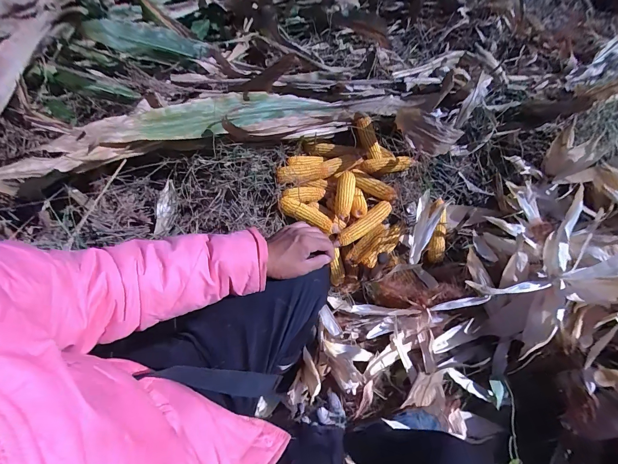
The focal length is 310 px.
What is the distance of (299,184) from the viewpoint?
97.1cm

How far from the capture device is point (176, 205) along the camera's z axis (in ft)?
3.13

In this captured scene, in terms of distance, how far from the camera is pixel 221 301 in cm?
44.7

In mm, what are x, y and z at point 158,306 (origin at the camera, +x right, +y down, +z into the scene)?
(-179, 88, 375)

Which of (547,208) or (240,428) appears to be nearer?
(240,428)

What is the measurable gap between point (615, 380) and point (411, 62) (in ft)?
4.03

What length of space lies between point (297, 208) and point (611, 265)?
29.70 inches

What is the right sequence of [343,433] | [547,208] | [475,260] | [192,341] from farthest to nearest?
[547,208], [475,260], [343,433], [192,341]

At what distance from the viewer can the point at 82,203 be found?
0.91 m

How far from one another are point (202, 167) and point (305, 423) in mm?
716

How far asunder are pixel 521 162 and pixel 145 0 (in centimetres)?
145.5

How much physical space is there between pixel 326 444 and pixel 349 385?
0.399 ft

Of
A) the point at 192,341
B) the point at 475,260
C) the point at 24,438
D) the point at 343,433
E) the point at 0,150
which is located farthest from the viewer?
the point at 0,150

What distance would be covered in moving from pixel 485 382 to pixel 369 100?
0.93 metres

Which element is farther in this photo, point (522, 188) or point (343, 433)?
point (522, 188)

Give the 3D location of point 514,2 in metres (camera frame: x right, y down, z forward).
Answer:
(0.987, -1.102, 1.509)

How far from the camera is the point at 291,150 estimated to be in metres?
1.07

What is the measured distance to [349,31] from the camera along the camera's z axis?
1399mm

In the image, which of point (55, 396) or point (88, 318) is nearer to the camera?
point (55, 396)

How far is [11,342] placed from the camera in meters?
0.17

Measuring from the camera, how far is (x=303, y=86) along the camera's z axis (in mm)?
1044

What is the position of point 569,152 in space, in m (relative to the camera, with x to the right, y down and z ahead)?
(0.876, -0.266, 1.057)

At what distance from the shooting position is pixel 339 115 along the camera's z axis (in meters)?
0.98
